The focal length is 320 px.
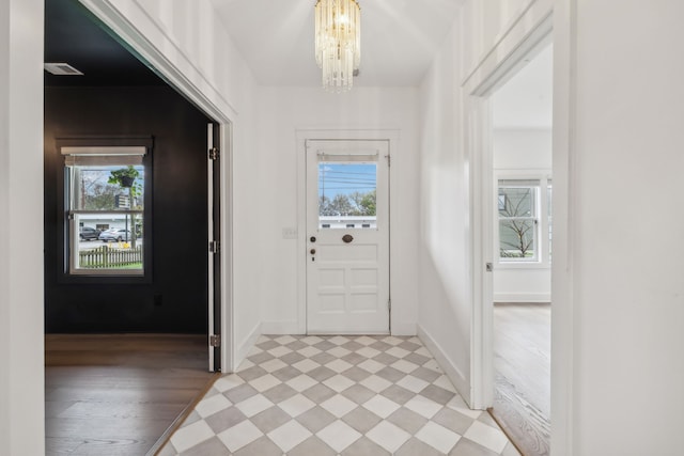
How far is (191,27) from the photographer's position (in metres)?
1.79

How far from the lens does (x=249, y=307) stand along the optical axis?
9.66 feet

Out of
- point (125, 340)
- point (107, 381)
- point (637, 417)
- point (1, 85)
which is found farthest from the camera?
point (125, 340)

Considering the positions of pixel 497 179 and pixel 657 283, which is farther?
pixel 497 179

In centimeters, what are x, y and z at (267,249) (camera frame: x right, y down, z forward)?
(-78, 23, 334)

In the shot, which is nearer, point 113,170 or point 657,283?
point 657,283

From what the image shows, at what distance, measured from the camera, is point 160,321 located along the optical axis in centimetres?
337

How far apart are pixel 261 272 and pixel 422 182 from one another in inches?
75.0

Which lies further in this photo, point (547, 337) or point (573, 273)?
point (547, 337)

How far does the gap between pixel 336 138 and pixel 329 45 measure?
1523mm

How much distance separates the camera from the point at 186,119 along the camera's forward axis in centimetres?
334

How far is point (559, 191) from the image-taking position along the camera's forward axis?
3.94 feet

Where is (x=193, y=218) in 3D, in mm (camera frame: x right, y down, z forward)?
(-1574, -102, 3365)

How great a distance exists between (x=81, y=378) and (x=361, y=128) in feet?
10.6

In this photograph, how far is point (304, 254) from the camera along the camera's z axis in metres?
3.36

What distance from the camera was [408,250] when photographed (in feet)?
11.1

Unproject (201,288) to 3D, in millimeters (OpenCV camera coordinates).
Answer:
(-1500, 650, 3379)

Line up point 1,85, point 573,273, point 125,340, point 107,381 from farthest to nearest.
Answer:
point 125,340 → point 107,381 → point 573,273 → point 1,85

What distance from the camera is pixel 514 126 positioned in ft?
15.3

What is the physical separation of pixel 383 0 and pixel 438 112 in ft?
3.17

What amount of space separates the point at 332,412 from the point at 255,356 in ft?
3.57

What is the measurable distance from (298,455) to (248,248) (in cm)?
171

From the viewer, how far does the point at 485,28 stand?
179cm
